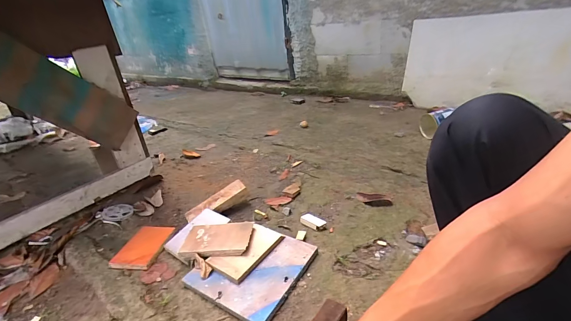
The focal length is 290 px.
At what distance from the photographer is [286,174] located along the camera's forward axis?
1.192 m

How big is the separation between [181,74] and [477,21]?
2302 mm

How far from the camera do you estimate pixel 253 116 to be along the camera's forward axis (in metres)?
1.856

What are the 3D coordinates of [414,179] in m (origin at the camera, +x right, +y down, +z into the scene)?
(0.462, 0.067, 1.041)

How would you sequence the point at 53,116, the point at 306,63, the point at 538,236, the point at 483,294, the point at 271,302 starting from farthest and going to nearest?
the point at 306,63 > the point at 53,116 > the point at 271,302 > the point at 483,294 > the point at 538,236

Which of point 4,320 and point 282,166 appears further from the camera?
point 282,166

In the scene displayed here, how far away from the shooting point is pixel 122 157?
1.121 meters

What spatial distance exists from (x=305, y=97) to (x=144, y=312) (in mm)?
1682

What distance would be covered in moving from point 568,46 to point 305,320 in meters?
1.629

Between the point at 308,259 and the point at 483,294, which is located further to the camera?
the point at 308,259

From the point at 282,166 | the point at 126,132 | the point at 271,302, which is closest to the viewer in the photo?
the point at 271,302

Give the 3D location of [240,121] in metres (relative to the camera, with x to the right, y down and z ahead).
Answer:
(-0.277, -0.241, 1.782)

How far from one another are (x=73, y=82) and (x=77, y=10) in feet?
0.713

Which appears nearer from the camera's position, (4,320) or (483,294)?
(483,294)

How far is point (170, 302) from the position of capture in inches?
27.19

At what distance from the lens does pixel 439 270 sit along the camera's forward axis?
29.8 cm

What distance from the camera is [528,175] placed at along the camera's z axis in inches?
10.68

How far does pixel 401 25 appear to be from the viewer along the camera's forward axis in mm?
1811

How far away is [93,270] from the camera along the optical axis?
80.1 centimetres

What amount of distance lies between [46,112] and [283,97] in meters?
1.477

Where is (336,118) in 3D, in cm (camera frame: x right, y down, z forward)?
(29.5, -24.3, 169.7)

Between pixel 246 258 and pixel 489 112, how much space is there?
0.603 metres

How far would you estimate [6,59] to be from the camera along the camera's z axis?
2.571 ft
